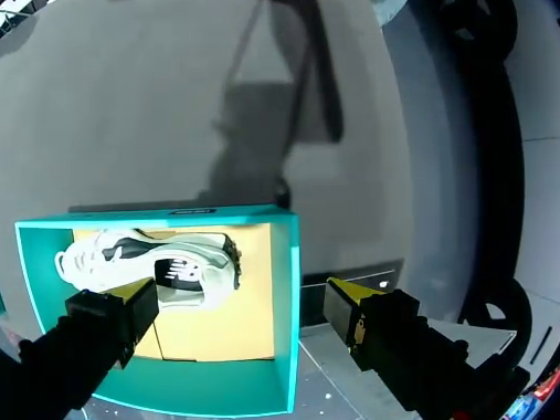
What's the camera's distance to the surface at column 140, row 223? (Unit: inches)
8 inches
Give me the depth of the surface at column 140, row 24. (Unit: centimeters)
28 centimeters
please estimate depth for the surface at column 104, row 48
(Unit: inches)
11 inches
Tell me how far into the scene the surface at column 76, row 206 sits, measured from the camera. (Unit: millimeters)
294 millimeters
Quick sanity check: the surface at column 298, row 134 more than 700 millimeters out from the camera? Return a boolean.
false
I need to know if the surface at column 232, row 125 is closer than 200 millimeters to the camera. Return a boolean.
false
